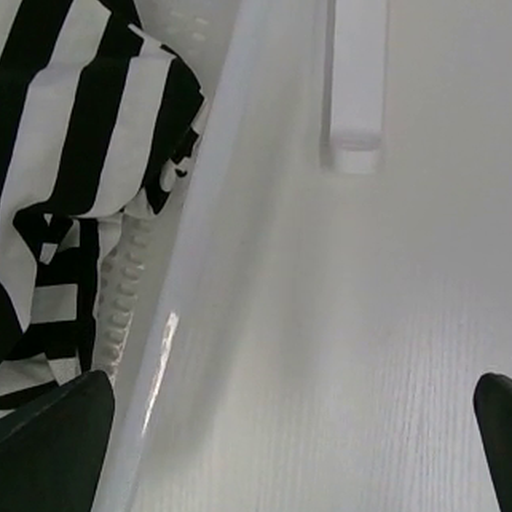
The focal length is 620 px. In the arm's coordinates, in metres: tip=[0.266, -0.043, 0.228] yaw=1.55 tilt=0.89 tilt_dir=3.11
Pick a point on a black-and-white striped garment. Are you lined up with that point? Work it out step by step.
Black-and-white striped garment: pixel (2, 160)
Where the gripper would land if it went straight down: (297, 352)
Error right in the picture ≈ -0.123 m
Error up in the picture ≈ 0.082 m
Picture right, in the arm's axes = (cos(yaw), sin(yaw)) = (cos(1.55), sin(1.55)) = (0.021, 1.000)
Picture up, in the arm's axes = (-sin(yaw), cos(yaw)) = (-1.000, 0.021)
Move = error right × picture right + error up × picture up = -0.123 × (0.021, 1.000) + 0.082 × (-1.000, 0.021) = (-0.085, -0.121) m
Goal = tip + move = (0.266, -0.043) + (-0.085, -0.121) = (0.181, -0.164) m
Length of the move = √((-0.085)² + (-0.121)²) = 0.148 m
Lined up (within 0.02 m)? 0.148 ≥ 0.02, so no
